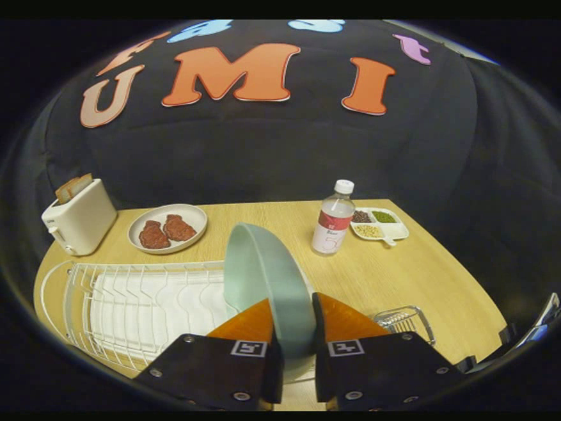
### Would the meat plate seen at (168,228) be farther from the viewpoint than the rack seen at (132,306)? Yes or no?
Yes

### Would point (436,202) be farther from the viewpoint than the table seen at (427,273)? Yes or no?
Yes

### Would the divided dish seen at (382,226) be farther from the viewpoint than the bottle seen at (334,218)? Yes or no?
Yes

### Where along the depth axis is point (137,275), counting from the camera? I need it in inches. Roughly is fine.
13 in

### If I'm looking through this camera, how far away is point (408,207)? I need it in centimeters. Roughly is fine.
74 cm

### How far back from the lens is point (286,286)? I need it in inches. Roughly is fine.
4 in

